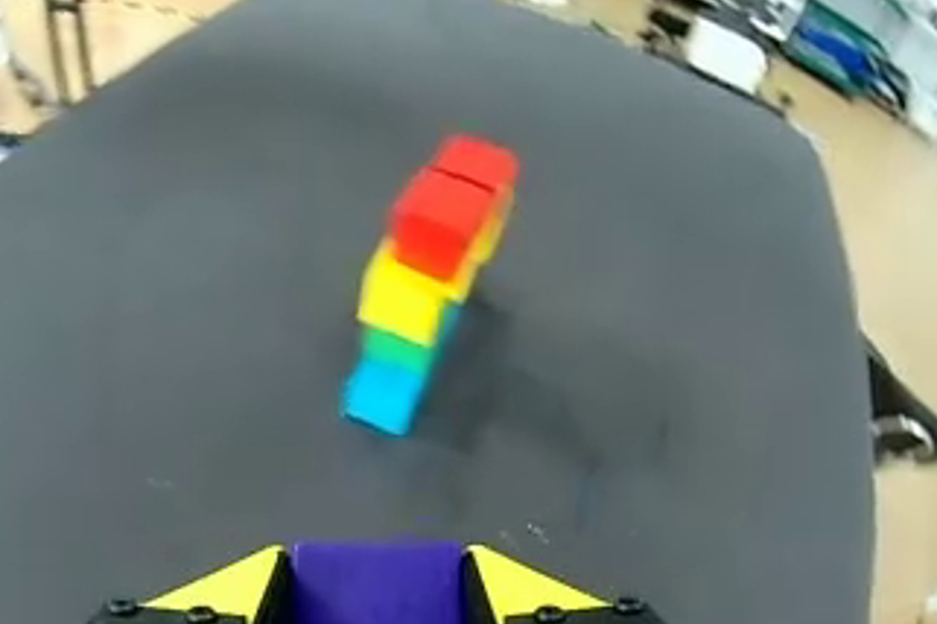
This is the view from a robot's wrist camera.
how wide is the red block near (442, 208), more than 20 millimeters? yes
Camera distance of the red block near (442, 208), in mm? about 232 millimeters
